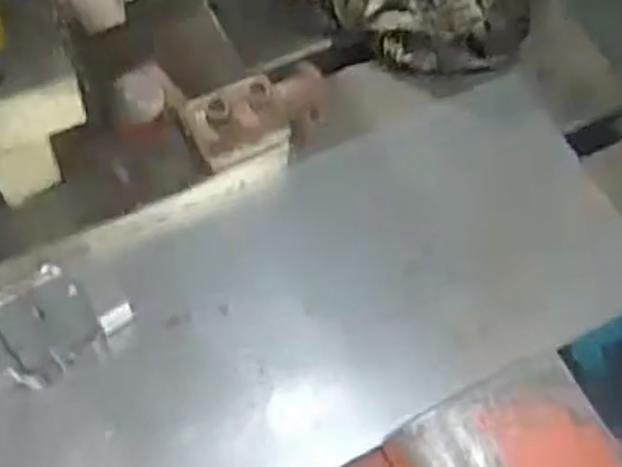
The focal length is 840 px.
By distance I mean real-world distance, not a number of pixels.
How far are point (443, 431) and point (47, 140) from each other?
29.8 centimetres

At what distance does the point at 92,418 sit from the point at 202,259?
0.409 ft

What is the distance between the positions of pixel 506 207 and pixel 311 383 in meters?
0.189

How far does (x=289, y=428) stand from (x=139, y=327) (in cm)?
11.7

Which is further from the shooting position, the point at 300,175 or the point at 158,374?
the point at 300,175

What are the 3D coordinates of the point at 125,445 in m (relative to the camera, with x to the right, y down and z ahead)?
(-0.116, 0.133, 0.525)

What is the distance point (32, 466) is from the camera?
511 mm

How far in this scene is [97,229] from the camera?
1.827 feet

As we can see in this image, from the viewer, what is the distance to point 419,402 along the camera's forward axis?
543 millimetres

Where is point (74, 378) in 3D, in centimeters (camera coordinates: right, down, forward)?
(-15.0, 9.2, 52.9)

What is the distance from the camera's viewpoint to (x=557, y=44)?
0.666 meters

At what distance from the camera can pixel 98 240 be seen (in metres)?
0.556

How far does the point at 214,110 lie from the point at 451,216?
0.604 ft

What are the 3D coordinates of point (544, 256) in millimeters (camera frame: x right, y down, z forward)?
(161, 16, 593)

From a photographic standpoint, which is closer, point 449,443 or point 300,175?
point 449,443

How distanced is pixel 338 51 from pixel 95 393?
310 mm

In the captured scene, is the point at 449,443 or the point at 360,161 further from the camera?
the point at 360,161

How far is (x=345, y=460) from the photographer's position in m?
0.534

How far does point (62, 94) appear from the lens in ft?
1.545

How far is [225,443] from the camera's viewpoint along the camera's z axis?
0.533 metres

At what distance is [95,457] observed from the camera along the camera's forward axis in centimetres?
52.0
